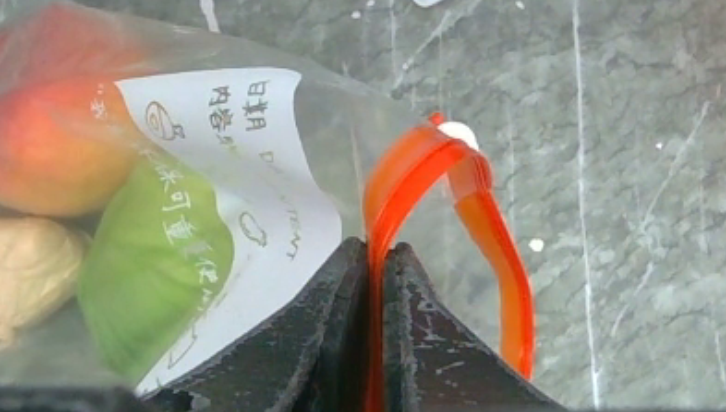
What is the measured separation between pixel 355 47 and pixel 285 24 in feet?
0.12

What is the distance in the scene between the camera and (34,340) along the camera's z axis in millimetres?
298

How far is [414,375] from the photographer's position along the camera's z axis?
0.09m

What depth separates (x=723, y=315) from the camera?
0.41 m

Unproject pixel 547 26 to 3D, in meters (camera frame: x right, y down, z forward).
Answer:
(0.101, -0.098, 0.424)

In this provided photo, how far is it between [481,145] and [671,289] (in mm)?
126

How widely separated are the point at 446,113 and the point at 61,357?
0.677 feet

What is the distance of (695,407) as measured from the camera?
39.9 centimetres

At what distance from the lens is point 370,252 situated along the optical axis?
13.7 cm

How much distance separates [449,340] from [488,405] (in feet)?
0.07

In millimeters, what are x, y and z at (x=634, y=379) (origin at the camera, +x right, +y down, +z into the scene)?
(135, 86, 392)

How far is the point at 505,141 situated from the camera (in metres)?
0.40

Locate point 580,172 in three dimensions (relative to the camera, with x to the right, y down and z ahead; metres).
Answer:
(0.114, -0.018, 0.409)

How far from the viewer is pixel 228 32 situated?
0.37m

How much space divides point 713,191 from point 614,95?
7.7 centimetres

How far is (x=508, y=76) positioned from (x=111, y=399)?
0.39m

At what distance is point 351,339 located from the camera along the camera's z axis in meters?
0.10

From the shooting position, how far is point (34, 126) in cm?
27.6
